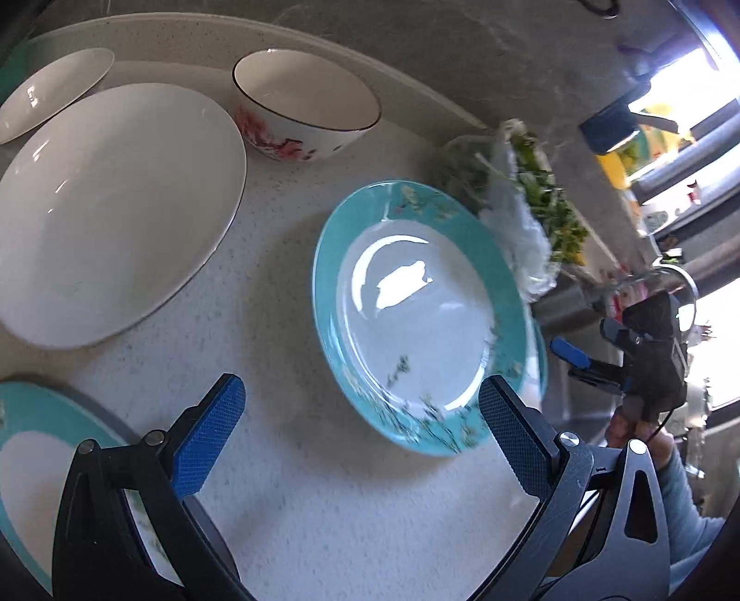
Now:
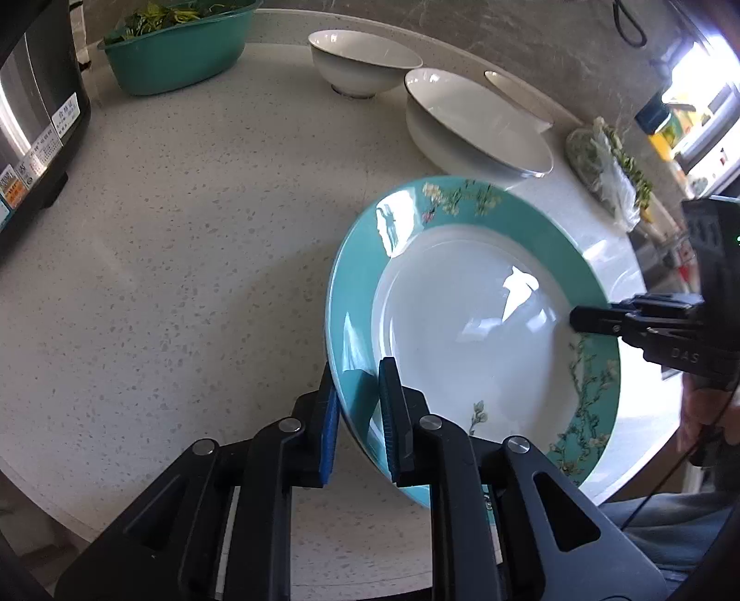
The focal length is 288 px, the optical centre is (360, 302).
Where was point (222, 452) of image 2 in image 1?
on the gripper
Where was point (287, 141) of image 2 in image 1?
out of view
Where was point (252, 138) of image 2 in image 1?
out of view
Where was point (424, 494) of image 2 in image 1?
on the gripper
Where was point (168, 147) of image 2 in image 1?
out of view
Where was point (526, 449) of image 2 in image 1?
on the gripper
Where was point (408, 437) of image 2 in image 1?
on the gripper
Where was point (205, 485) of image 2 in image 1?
on the gripper
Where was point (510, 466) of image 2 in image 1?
on the gripper
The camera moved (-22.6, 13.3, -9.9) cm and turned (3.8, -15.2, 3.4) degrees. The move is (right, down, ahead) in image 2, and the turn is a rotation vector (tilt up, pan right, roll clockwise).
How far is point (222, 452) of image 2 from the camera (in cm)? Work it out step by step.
In image 1: it moves with the camera, so can't triangulate
Depth by eye ≈ 6.6 cm
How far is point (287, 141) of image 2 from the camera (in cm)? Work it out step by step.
In image 1: out of view, so can't triangulate
Depth by eye ≈ 20.3 cm
